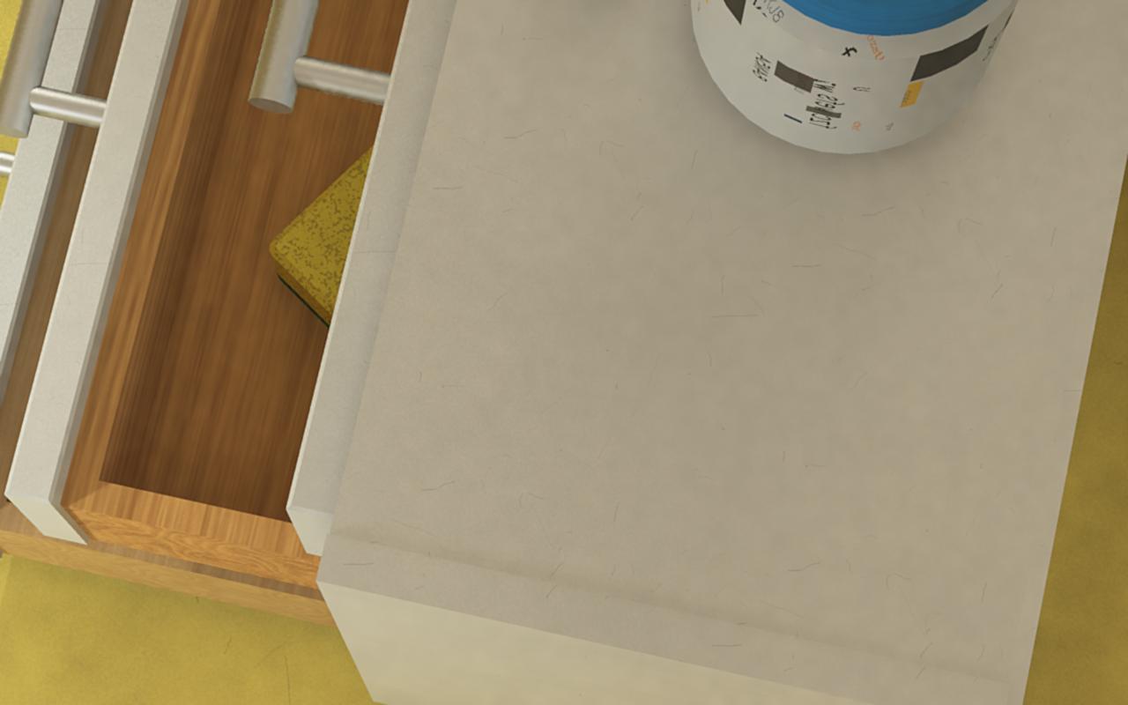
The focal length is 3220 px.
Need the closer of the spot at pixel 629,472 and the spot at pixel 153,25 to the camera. The spot at pixel 629,472
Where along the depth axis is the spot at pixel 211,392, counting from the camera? 87.1 centimetres
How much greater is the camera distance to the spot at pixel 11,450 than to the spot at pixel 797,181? 17.7 centimetres
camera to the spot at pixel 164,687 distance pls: 95.0 centimetres
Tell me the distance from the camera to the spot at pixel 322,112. 88.8 centimetres
